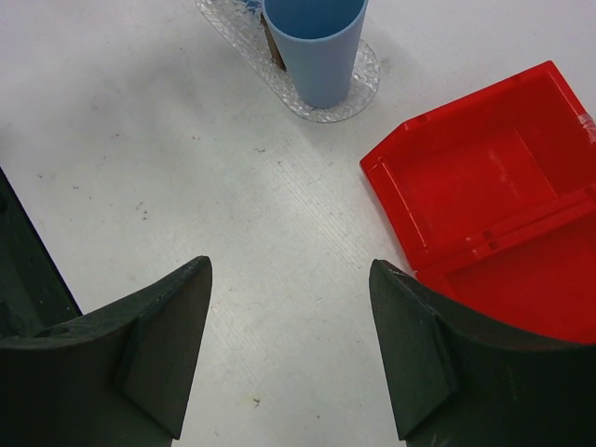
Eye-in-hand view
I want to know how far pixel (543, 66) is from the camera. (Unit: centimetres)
31.3 centimetres
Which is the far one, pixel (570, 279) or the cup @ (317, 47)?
pixel (570, 279)
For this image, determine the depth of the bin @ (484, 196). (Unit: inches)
14.6 inches
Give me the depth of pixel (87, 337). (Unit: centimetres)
6.9 centimetres
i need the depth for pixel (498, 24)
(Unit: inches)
16.2 inches
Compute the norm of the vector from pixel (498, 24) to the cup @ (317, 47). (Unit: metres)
0.259 metres
